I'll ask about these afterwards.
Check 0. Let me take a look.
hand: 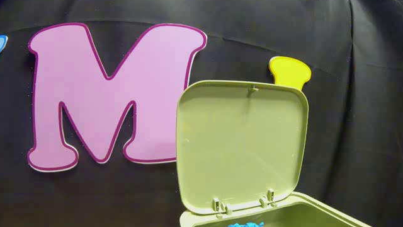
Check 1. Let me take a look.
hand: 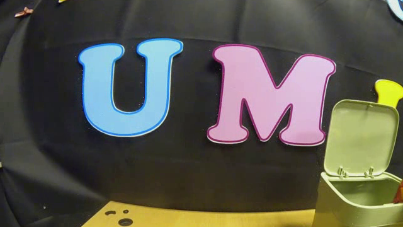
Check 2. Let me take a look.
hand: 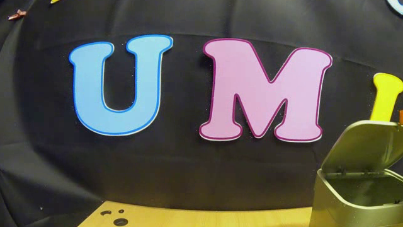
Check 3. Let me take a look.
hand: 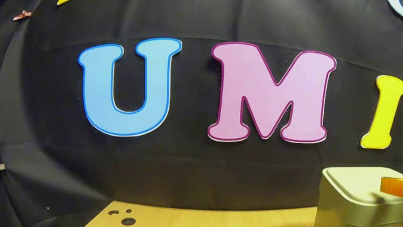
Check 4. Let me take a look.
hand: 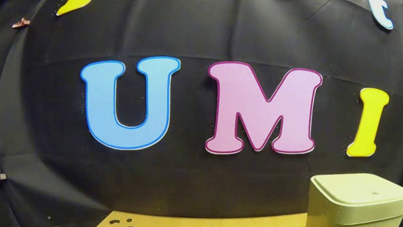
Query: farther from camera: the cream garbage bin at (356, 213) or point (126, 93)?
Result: point (126, 93)
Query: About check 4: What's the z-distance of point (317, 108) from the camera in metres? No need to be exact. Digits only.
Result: 0.56
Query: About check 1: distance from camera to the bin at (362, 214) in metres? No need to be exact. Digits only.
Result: 0.18
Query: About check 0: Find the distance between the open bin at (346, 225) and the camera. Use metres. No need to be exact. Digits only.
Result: 0.16
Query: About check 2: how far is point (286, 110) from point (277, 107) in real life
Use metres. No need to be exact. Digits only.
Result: 0.03
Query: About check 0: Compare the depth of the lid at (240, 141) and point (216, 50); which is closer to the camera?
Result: lid at (240, 141)
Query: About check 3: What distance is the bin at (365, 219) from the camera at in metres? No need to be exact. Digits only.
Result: 0.18
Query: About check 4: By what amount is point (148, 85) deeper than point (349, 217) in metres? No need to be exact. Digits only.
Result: 0.35
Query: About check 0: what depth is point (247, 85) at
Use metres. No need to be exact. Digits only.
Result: 0.25
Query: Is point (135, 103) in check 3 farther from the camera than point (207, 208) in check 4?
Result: no
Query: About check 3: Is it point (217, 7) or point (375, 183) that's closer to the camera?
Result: point (375, 183)
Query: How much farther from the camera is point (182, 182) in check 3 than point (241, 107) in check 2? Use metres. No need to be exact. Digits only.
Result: 0.10
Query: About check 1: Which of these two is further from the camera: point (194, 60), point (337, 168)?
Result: point (194, 60)
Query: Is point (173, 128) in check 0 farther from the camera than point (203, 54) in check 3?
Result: no
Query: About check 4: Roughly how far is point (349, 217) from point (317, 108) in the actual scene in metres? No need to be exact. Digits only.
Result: 0.42
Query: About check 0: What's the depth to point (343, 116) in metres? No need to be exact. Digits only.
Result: 0.64
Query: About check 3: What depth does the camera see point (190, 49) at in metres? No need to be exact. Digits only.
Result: 0.52
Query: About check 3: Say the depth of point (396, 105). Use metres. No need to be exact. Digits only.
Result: 0.46
